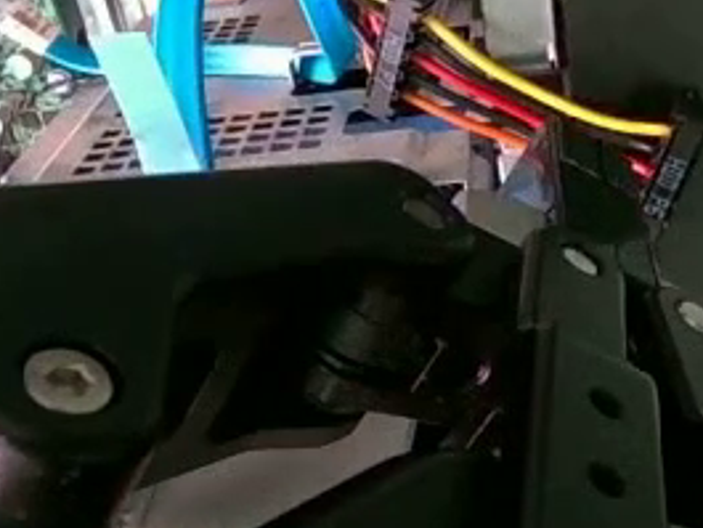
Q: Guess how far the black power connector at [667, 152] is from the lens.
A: That's 15.9 centimetres.
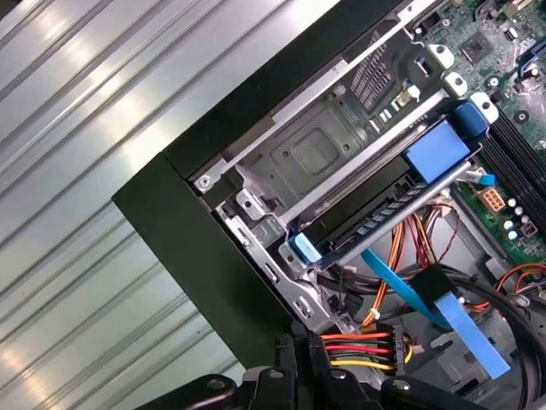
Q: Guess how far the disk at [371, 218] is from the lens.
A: That's 18.9 centimetres.
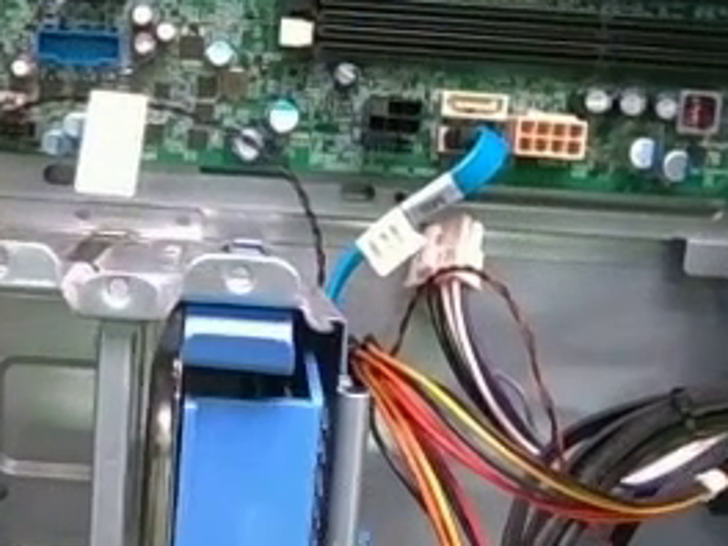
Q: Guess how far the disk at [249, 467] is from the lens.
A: That's 16.5 centimetres.
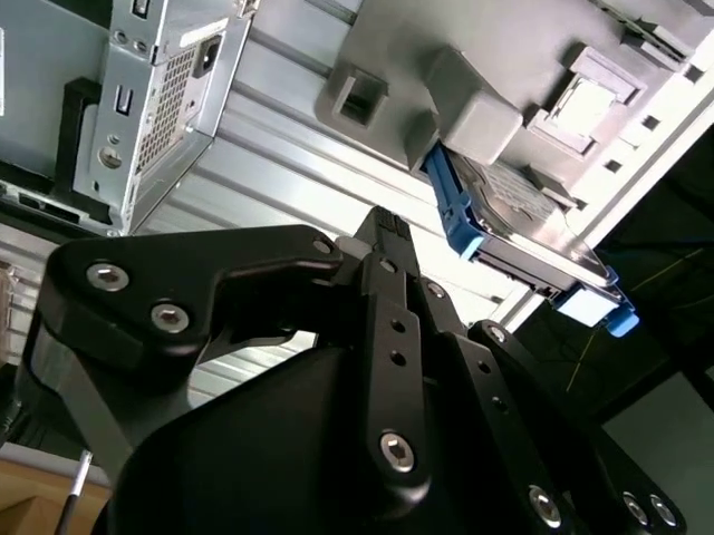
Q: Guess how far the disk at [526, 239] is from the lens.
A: That's 23.0 centimetres.
